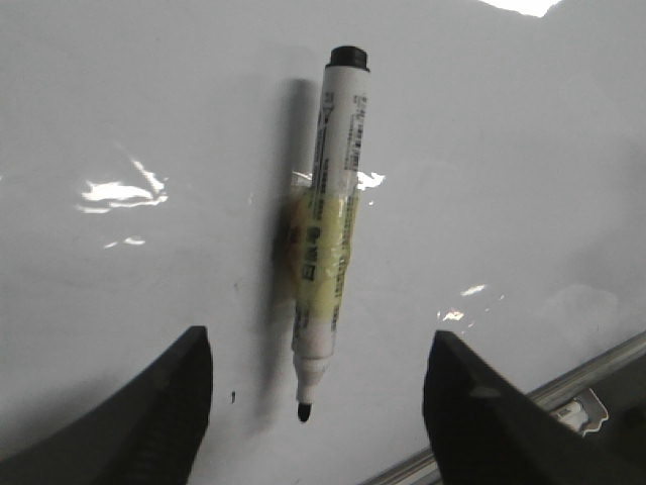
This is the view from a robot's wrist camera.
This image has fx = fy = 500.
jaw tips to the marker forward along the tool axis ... 6.3 centimeters
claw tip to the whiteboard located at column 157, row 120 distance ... 8.7 centimeters
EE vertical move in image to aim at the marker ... up
